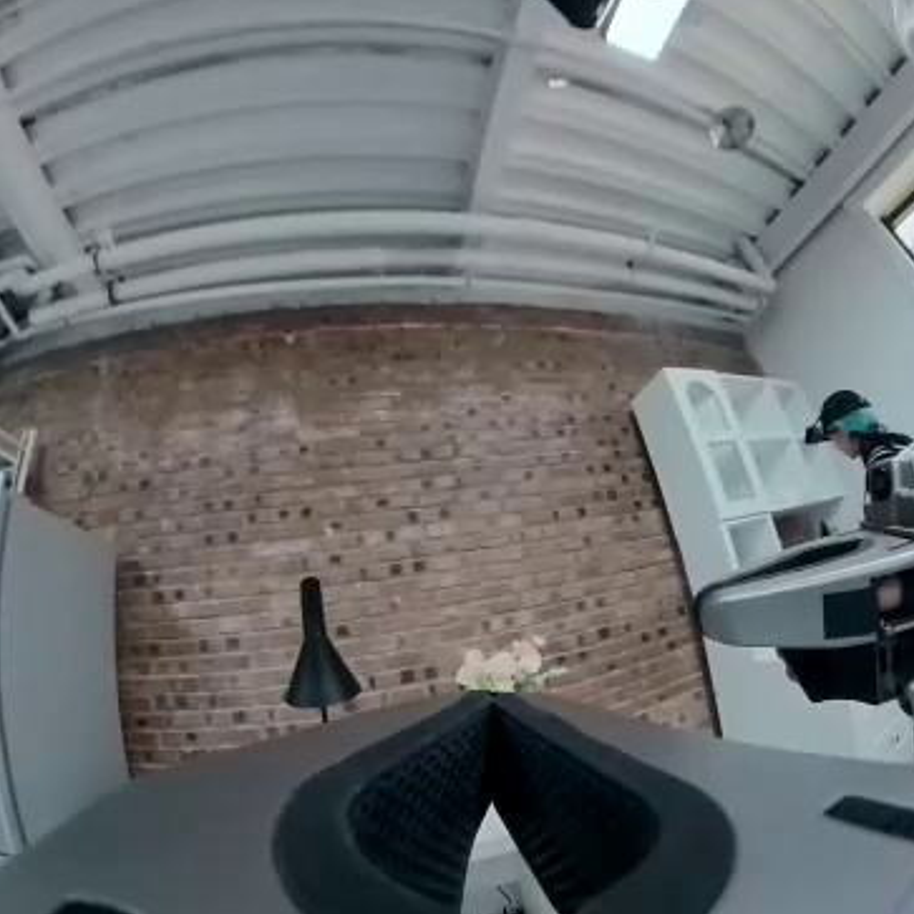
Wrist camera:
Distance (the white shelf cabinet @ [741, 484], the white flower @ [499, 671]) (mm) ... 1258
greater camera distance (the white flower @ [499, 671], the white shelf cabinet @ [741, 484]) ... white shelf cabinet
